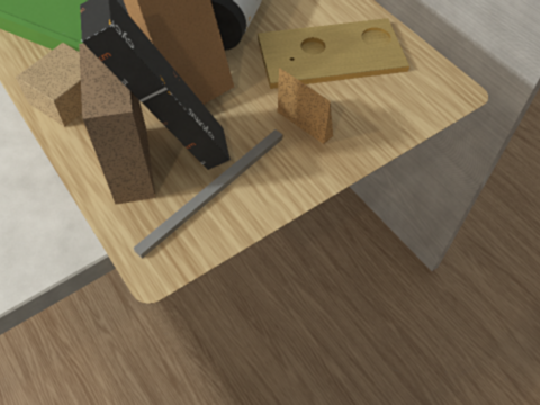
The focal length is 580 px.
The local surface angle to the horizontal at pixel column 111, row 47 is 90 deg.
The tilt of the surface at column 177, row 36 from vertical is 20 deg.
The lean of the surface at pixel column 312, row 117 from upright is 0 deg.
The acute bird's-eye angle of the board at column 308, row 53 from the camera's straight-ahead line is 78 deg.
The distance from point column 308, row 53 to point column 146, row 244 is 30 centimetres.
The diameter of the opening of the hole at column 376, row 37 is 3 centimetres.
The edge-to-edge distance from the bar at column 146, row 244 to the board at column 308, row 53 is 6 centimetres.
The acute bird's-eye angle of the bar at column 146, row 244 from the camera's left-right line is 48 deg.
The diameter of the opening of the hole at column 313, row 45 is 3 centimetres.
